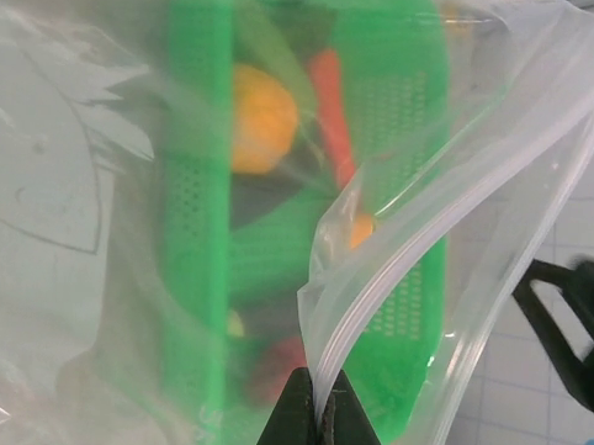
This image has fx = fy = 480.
depth from camera for the point at (162, 159)

341 mm

depth from camera for the point at (40, 101)

289 mm

depth from camera for the point at (572, 231)

685 mm

depth from camera for the point at (10, 254)

271 mm

depth from camera for the point at (22, 403)

276 mm

